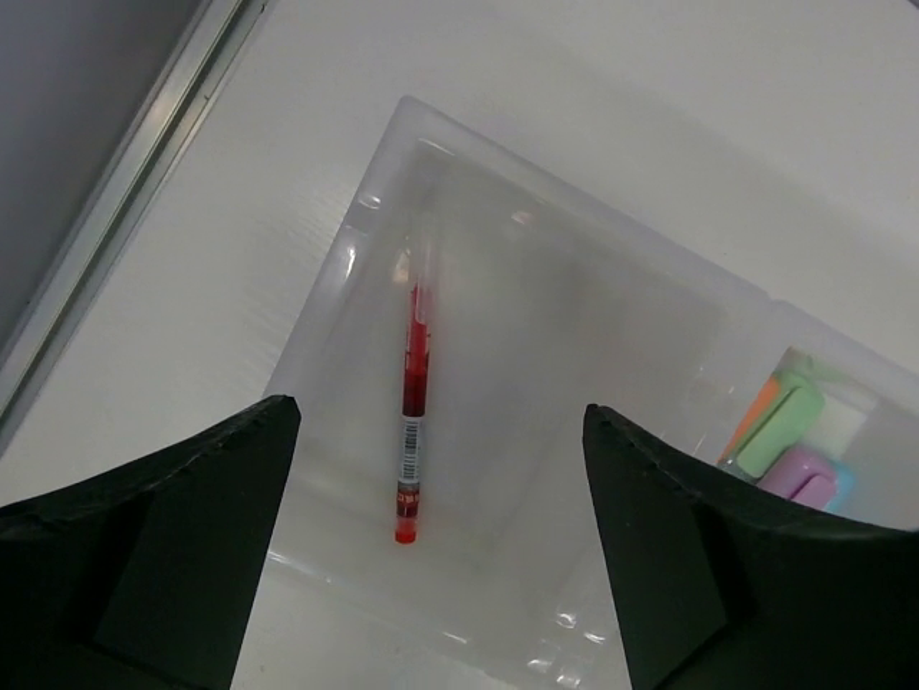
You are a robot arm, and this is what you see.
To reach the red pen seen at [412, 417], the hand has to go left.
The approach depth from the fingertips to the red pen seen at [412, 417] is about 4.9 centimetres.
